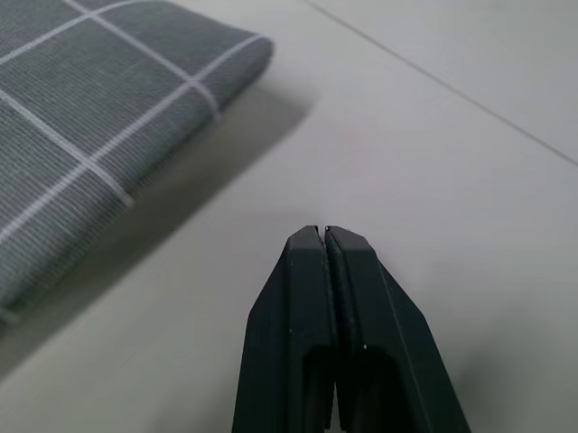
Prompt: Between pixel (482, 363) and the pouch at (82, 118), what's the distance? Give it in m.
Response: 0.123

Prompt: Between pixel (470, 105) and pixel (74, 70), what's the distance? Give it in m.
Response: 0.155

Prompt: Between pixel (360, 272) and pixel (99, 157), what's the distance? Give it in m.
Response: 0.071

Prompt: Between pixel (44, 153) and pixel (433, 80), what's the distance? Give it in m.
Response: 0.158

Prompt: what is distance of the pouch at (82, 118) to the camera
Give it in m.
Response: 0.096

